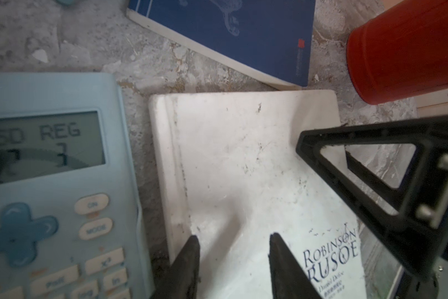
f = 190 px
- If the white Robinson Crusoe book near [247, 168] were put where the light-blue calculator near [45, 182] is and the light-blue calculator near [45, 182] where the white Robinson Crusoe book near [247, 168] is, would the light-blue calculator near [45, 182] be moving away from the camera?
- Yes
- If you walked around to the far side and faced the camera, would the white Robinson Crusoe book near [247, 168] be on your left or right relative to the light-blue calculator near [45, 182]?
- Left
- Which side of the photo is the light-blue calculator near [45, 182] on, left or right?
- Left
- Suppose a depth sensor's output is colored so far things are bright and near things are dark. Which of the light-blue calculator near [45, 182] or the white Robinson Crusoe book near [247, 168] shows up darker?
- The light-blue calculator
